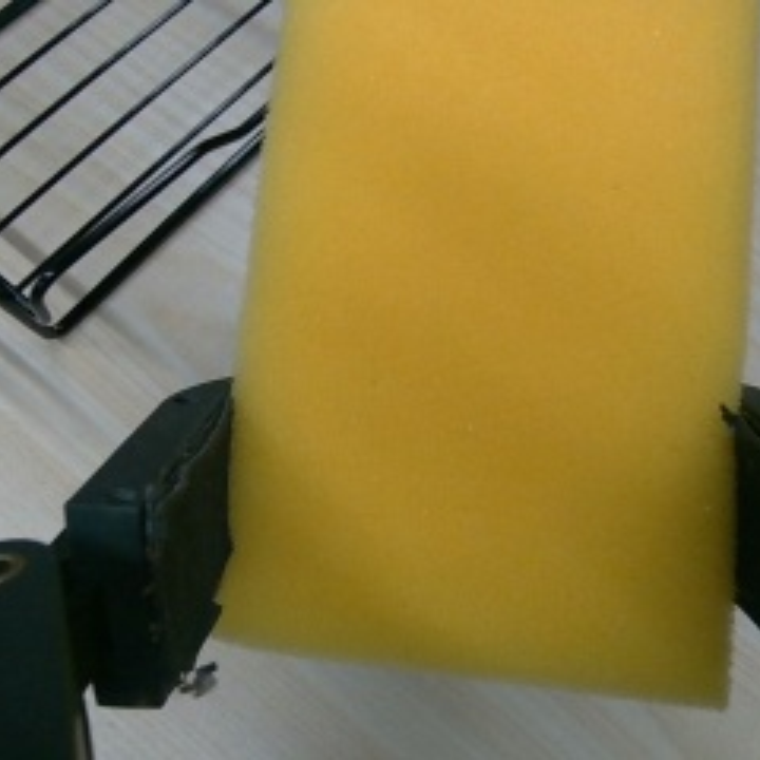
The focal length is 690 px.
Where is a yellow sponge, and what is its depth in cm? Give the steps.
Location: (492, 346)
Edges: (245, 321), (738, 352)
Apparent span = √((738 - 245)² + (352 - 321)²) = 494 px
Physical span ≈ 6.5 cm
Depth = focal length × physical span / apparent span = 690 × 6.5 / 494 = 9.1 cm
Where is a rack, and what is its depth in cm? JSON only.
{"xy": [33, 121], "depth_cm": 23.6}
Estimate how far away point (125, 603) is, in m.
0.068
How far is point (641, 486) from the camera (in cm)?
8.8
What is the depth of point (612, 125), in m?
0.090
